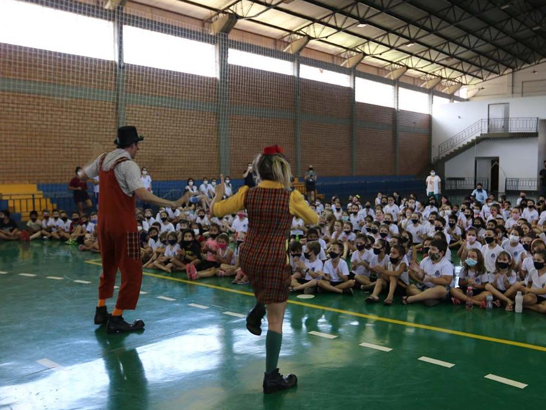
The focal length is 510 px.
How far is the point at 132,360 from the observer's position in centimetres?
523

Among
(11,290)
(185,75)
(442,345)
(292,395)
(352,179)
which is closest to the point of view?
(292,395)

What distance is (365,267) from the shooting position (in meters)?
8.72

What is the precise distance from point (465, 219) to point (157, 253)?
827cm

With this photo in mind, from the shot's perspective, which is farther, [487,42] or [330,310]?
[487,42]

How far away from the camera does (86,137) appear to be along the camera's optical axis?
18.9 metres

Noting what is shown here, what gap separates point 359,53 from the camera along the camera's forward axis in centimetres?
2968

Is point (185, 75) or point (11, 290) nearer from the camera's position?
point (11, 290)

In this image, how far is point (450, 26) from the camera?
27148 mm

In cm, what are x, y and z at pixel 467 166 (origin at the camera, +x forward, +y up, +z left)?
(3818, 292, -1483)

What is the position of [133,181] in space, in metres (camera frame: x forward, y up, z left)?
(5.69, 0.25, 1.53)

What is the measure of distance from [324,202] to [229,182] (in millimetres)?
4627

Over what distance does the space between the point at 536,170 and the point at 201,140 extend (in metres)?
25.3

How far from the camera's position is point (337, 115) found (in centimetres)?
2991

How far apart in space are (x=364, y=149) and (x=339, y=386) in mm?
28582

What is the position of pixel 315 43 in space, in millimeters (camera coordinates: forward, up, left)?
(27760, 8733, -2305)

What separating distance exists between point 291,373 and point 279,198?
1.87 meters

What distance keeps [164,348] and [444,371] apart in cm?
299

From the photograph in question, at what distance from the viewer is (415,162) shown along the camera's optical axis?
123ft

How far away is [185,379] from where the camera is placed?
473 cm

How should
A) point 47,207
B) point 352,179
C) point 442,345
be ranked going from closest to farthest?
point 442,345 < point 47,207 < point 352,179

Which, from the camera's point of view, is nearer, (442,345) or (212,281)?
(442,345)

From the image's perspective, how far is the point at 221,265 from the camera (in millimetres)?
9990
